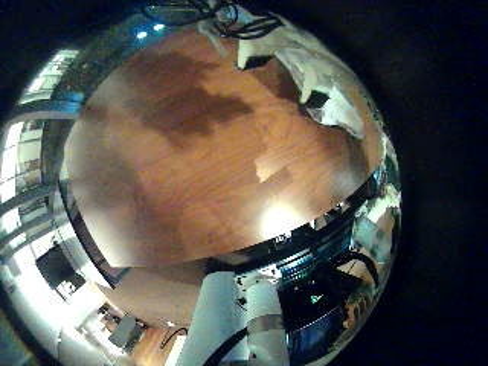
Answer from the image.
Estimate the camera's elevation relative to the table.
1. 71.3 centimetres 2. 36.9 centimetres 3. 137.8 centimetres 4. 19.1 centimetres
4
